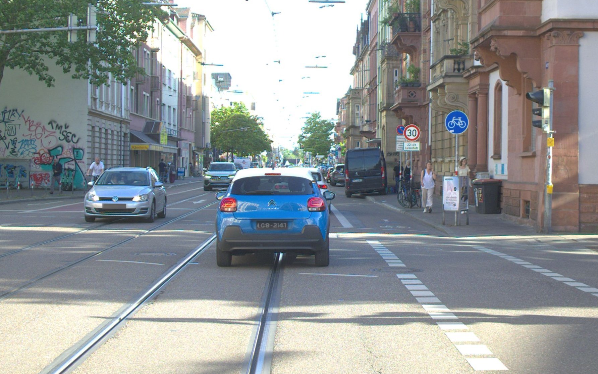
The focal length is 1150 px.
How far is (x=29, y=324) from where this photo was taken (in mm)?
10762

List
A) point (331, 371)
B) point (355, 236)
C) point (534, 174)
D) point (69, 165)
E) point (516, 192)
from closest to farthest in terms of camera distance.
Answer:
point (331, 371) → point (355, 236) → point (534, 174) → point (516, 192) → point (69, 165)

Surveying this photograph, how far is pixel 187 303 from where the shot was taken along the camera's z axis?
12.7 meters

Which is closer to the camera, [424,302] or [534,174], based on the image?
[424,302]

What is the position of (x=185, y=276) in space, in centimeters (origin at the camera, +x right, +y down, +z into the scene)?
(-156, 122, 1578)

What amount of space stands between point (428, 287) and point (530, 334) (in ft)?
13.3

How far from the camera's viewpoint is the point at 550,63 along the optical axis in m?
28.0

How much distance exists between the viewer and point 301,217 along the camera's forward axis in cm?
1637

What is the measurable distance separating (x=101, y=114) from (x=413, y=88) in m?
17.3

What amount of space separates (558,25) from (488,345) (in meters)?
18.3

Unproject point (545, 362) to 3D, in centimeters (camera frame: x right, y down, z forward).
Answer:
(191, 135, 892)

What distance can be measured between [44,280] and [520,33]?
53.5 feet

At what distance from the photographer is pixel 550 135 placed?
1110 inches

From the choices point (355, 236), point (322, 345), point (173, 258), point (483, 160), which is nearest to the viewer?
point (322, 345)

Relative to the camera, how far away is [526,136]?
3112 centimetres

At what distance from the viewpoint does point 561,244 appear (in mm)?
23634

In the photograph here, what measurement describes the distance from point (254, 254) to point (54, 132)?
1860 inches

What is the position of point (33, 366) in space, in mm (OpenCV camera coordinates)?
(-2004, 1341, 8687)

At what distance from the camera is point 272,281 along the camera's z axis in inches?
597

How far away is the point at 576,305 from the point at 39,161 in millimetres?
52219

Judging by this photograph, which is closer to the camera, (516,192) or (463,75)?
(516,192)

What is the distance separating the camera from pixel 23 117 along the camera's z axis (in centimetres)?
6240

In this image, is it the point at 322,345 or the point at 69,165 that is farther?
the point at 69,165
